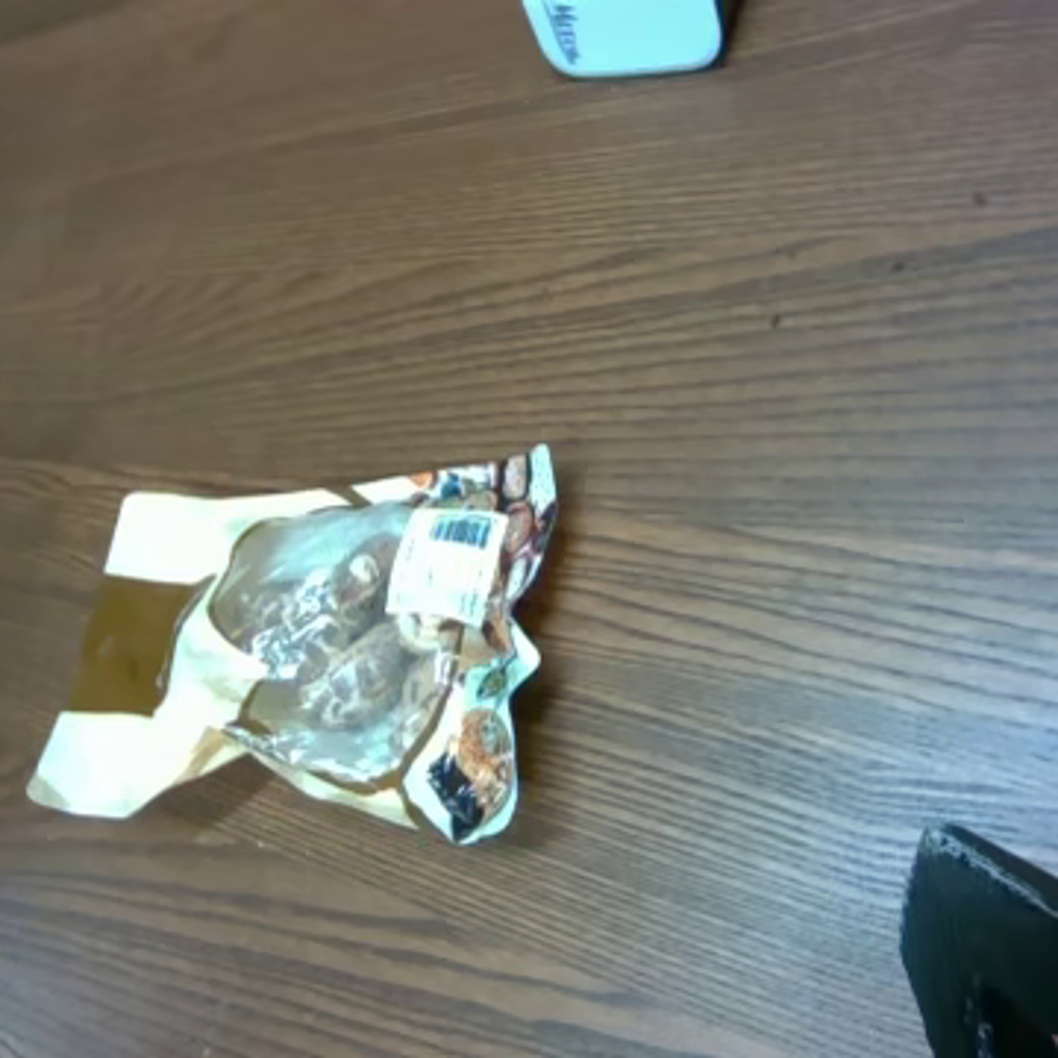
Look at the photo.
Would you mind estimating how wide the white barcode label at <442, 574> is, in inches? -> 1.6 in.
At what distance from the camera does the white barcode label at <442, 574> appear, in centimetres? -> 36.2 cm.
